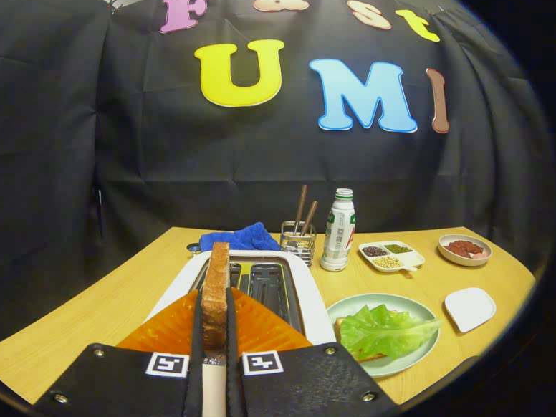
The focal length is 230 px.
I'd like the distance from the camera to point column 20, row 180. about 356 mm
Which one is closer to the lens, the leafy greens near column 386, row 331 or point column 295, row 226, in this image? the leafy greens near column 386, row 331
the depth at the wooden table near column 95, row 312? about 261 mm
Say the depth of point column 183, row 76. about 623 mm
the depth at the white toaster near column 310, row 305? about 157 mm
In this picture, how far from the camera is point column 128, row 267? about 435 mm
